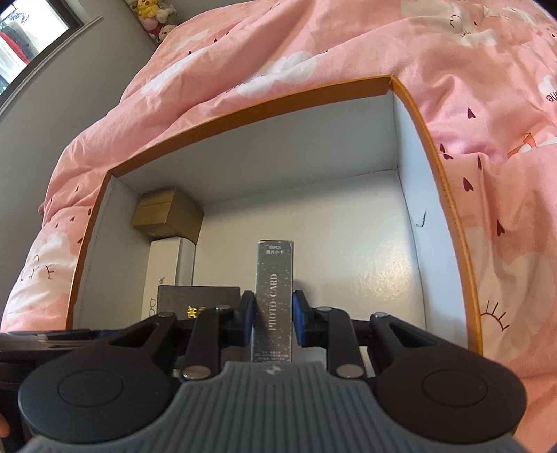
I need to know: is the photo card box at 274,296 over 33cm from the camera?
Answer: No
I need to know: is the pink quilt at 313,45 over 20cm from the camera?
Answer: Yes
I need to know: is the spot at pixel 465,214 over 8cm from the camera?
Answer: Yes
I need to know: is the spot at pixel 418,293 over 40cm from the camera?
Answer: No
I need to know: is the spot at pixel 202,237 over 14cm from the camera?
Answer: Yes
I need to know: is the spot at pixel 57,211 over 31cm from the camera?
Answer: Yes
